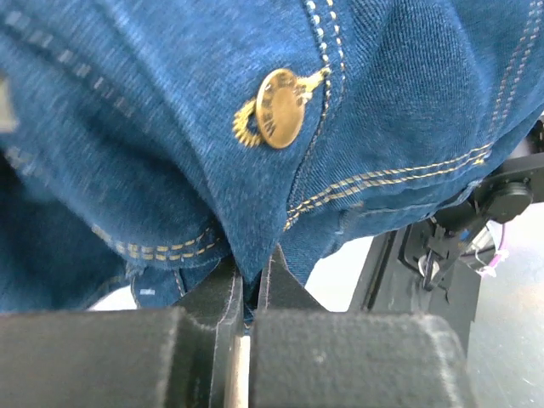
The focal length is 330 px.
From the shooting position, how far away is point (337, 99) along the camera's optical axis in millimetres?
101

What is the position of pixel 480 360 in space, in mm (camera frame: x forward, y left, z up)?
(361, -227, -168)

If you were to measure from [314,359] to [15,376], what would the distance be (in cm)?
2.7

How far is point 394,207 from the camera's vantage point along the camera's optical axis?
0.597 feet

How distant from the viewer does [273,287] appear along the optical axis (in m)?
0.091

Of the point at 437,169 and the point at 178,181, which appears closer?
the point at 178,181

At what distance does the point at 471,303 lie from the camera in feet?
1.287

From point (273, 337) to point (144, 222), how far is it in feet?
0.232

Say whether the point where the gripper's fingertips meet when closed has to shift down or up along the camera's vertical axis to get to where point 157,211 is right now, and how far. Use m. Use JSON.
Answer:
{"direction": "up", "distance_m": 0.018}

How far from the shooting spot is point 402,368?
30mm

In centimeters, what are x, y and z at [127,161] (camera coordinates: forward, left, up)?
(8.4, 3.7, 1.2)

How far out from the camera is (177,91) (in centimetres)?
7.0

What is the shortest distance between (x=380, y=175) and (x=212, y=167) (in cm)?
8.7

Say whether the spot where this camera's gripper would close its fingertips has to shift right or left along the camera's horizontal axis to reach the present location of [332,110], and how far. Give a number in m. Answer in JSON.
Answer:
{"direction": "right", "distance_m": 0.024}

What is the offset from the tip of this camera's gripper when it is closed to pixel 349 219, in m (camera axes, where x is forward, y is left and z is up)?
(0.022, -0.045, 0.013)

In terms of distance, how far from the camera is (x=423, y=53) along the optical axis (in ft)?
0.352

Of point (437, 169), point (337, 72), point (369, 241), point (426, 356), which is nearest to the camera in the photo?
point (426, 356)

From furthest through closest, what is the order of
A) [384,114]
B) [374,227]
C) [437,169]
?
[374,227] > [437,169] > [384,114]

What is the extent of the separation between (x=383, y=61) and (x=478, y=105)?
5.1 cm

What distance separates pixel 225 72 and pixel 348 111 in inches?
2.22

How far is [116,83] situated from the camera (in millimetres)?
68

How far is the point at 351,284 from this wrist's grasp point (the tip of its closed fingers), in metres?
0.219

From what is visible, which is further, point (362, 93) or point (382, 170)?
point (382, 170)

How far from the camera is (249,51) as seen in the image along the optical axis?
76mm

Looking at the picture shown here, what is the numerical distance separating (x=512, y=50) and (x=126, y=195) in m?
0.148

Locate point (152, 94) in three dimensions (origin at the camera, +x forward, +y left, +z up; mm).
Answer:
(69, 25, 24)

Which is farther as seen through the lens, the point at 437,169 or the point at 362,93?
the point at 437,169
